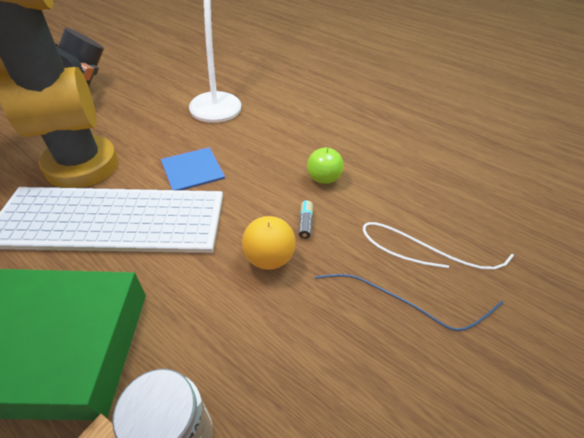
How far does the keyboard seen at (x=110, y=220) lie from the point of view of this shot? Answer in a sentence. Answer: I'd estimate 0.596 m.
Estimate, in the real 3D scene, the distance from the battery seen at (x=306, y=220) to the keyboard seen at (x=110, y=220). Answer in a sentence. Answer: The distance is about 0.320 m.
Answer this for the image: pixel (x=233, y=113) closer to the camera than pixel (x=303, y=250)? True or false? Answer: false
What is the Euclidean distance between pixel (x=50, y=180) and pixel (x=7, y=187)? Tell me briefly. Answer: Close to 0.082 m.
